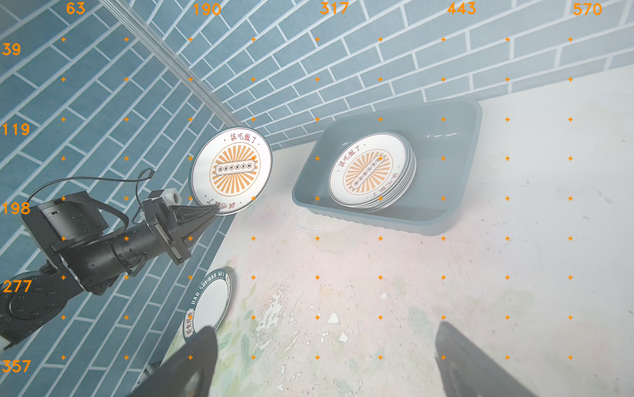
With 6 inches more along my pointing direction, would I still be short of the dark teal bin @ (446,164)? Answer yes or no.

Yes.

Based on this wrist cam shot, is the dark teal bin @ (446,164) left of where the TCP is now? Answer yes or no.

No.

